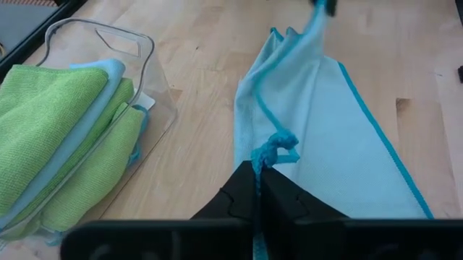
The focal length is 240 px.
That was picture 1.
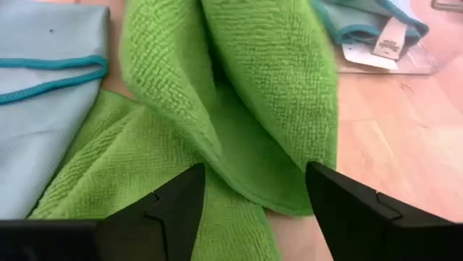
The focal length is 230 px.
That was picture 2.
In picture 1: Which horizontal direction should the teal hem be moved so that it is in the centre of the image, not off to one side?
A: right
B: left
B
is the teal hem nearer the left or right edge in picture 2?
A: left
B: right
A
